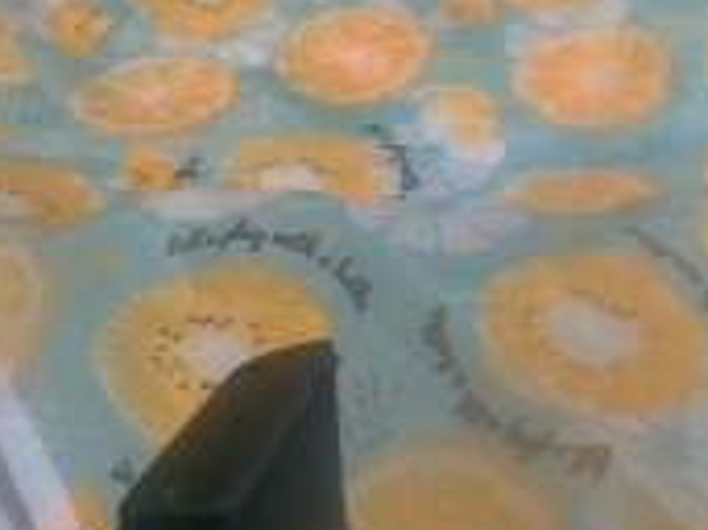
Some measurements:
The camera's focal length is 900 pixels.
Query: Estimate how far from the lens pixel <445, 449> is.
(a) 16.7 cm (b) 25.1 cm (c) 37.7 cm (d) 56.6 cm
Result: (a) 16.7 cm
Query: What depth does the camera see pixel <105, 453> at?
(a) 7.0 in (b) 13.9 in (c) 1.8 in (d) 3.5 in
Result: (a) 7.0 in
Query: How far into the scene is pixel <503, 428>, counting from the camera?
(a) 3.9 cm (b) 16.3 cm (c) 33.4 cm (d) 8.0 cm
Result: (b) 16.3 cm
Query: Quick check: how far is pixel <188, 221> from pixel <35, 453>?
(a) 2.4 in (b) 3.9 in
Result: (a) 2.4 in
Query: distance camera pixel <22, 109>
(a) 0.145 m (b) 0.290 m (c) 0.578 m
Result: (b) 0.290 m
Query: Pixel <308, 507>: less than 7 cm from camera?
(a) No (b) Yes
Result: (a) No
